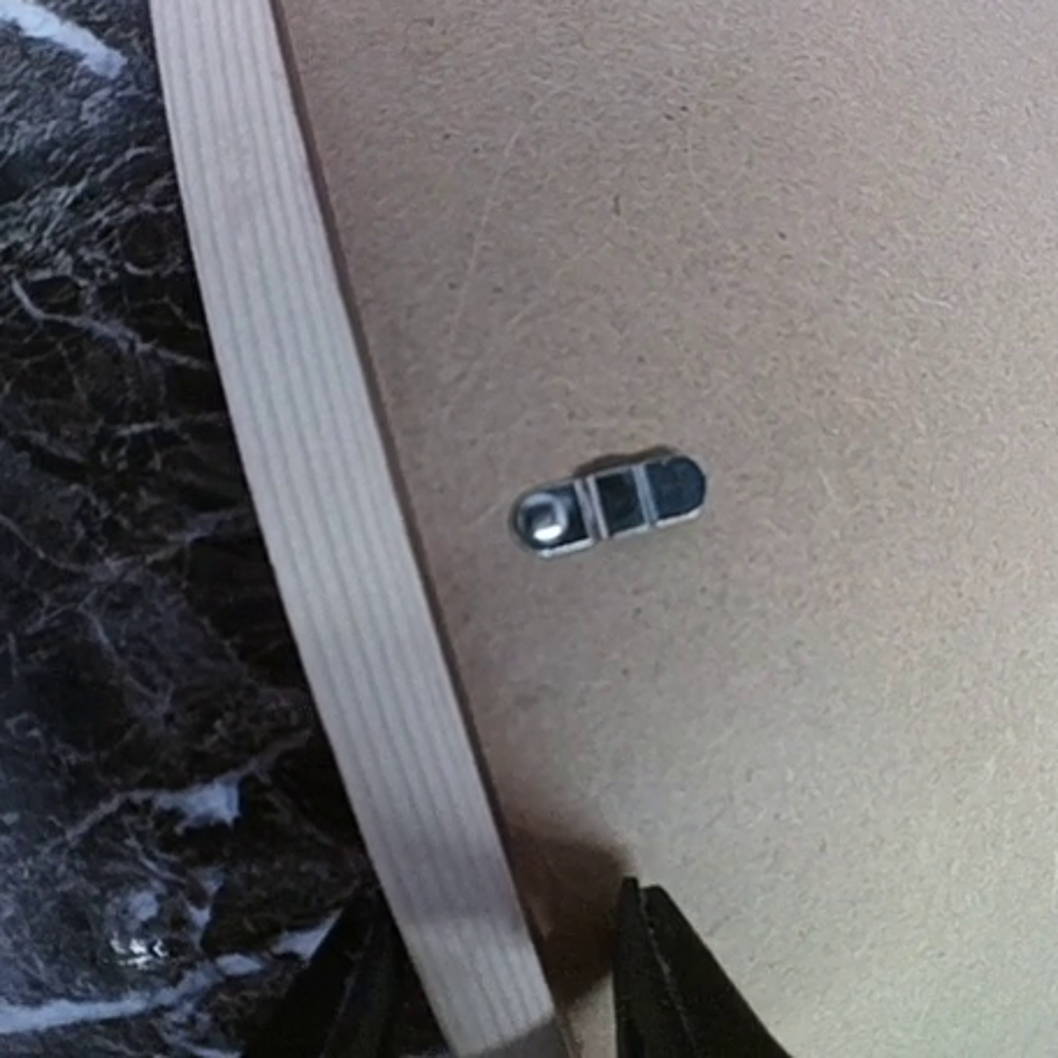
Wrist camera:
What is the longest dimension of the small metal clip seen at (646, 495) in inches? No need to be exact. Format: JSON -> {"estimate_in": 1}
